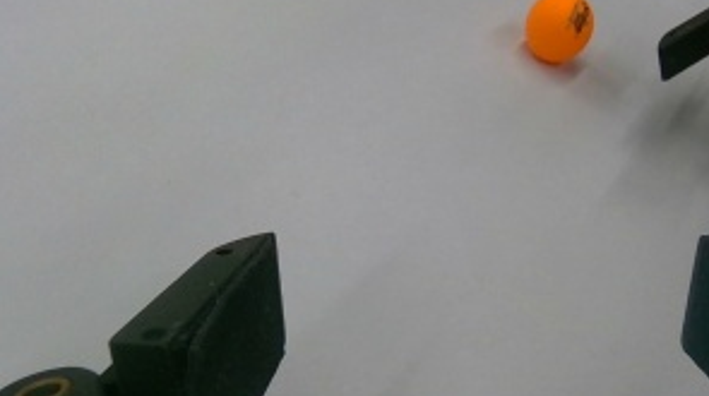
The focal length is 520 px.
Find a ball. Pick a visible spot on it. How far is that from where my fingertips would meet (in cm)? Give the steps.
Where the fingertips would meet: pixel (476, 266), depth ~ 11.2 cm
Ball: pixel (558, 22), depth ~ 29.4 cm
Forward = object depth - fingertip depth = 29.4 - 11.2 = 18.2 cm
Right of the fingertips ~ 6.3 cm
Down from the fingertips ~ -13.5 cm
Distance = sqrt(forward**2 + right**2 + down**2) = sqrt(18.2**2 + 6.3**2 + (-13.5)**2) = 23.5 cm
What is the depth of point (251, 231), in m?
0.21
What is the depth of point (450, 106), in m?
0.28
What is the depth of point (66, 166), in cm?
20.5
